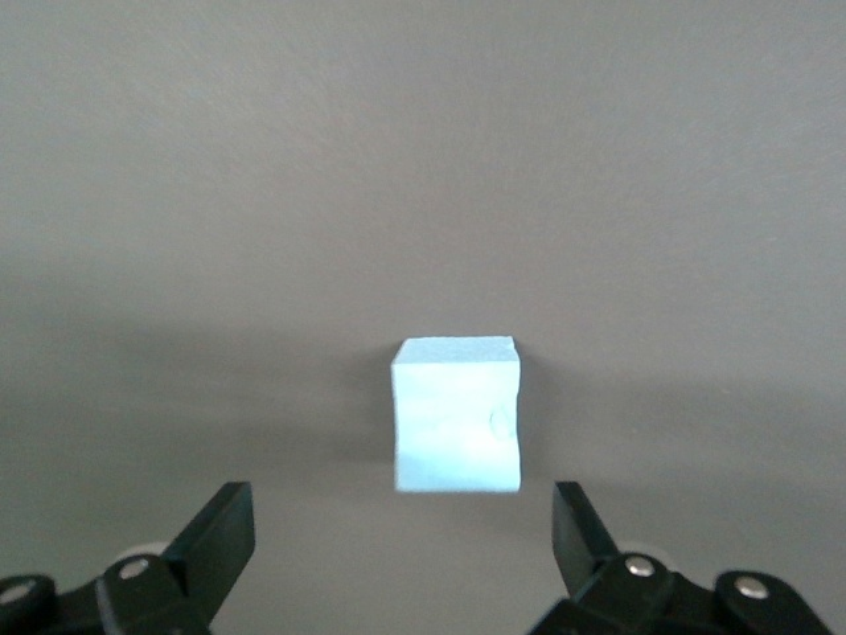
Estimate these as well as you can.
<question>What's the blue block's width in centimeters?</question>
<answer>6</answer>
<question>Guess how far the blue block is from the lens. Give it in centimeters.</question>
<answer>23</answer>
